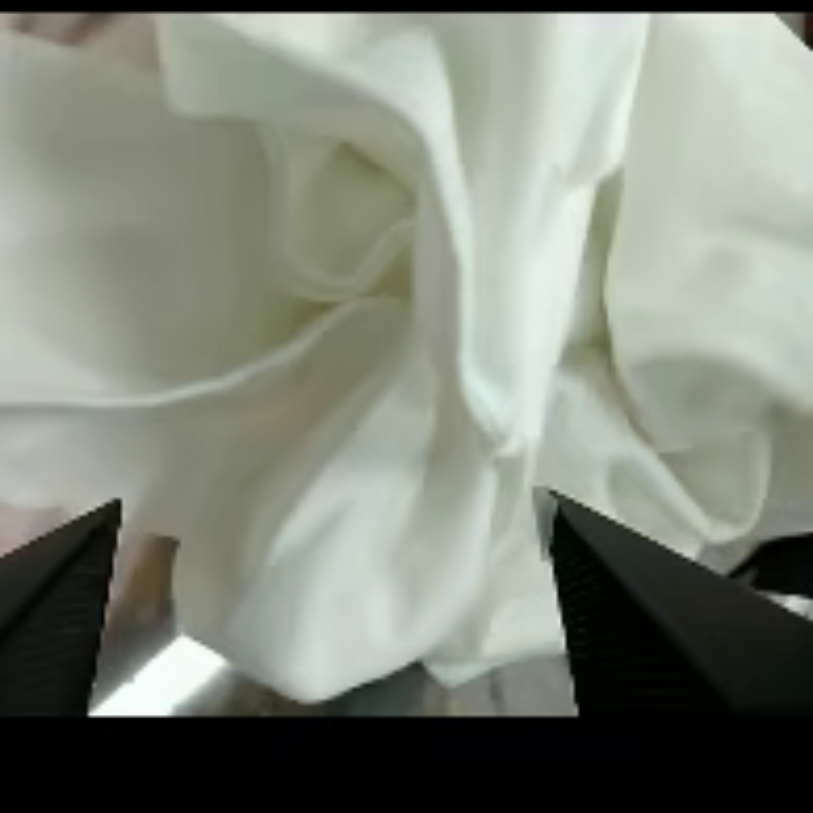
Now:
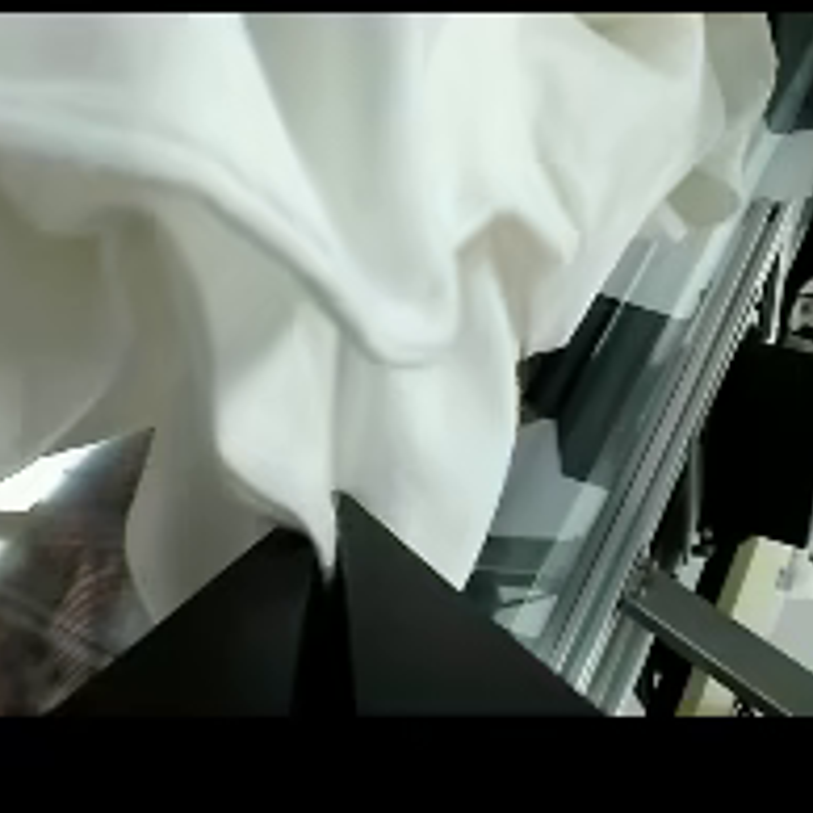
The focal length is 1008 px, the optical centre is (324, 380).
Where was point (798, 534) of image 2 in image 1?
out of view
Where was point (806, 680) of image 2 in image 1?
out of view
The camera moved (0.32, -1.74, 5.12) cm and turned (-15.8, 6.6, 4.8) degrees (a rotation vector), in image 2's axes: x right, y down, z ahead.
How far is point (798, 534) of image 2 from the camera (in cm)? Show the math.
Match in image 1: out of view, so can't triangulate
Estimated depth ≈ 68.8 cm
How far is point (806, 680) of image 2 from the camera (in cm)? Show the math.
Match in image 1: out of view, so can't triangulate
Estimated depth ≈ 52.9 cm
